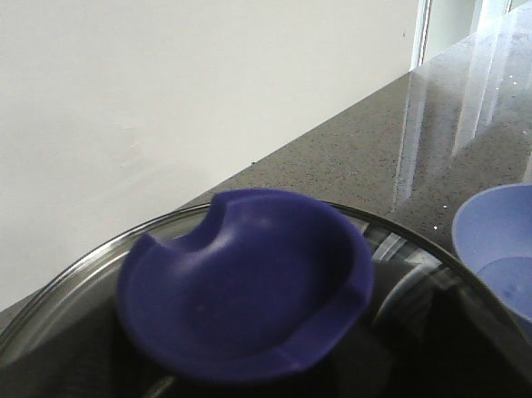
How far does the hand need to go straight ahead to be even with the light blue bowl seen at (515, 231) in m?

approximately 0.22 m

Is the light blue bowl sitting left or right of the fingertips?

right

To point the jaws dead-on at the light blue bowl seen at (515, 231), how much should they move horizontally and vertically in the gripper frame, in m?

right: 0.18 m, down: 0.08 m

